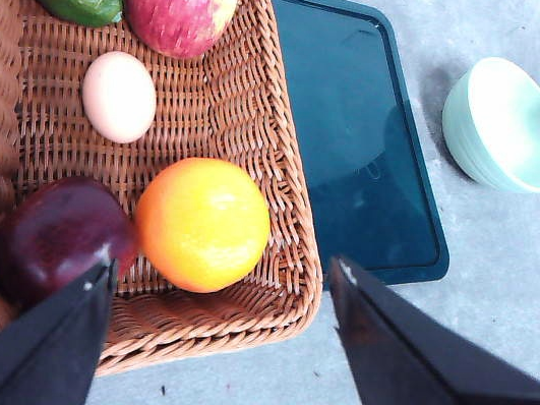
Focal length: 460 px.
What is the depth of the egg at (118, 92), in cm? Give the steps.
Actual span: about 5.6 cm
Edge pixels: (118, 52), (118, 142)
Apparent span = 142 - 52 = 90 px
Depth = focal length * actual span / apparent span = 460 * 5.6 / 90 = 28.6 cm
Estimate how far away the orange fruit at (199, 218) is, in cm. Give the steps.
Actual span: about 7.3 cm
Edge pixels: (163, 170), (242, 276)
Apparent span = sqrt((242 - 163)^2 + (276 - 170)^2) = 132 px
Depth = focal length * actual span / apparent span = 460 * 7.3 / 132 = 25.4 cm
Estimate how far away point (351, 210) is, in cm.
38.4
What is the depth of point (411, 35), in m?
0.507
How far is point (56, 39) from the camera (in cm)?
30.5
